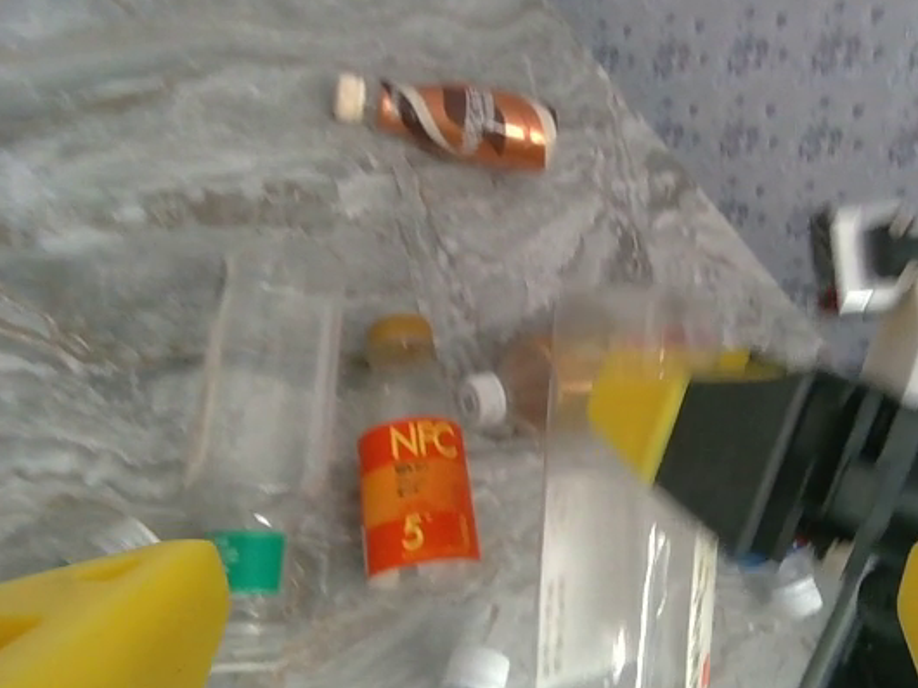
(1) If you average the pixel positions of the orange-labelled bottle at column 416, row 496 and the held bottle at column 622, row 602, is the result to the right or left of the orange-labelled bottle at column 416, row 496?
Solution: right
(2) Held up as a printed transparency and seen from its printed side, which side of the held bottle at column 622, row 602 would the orange-labelled bottle at column 416, row 496 be on, right or left?
Solution: left
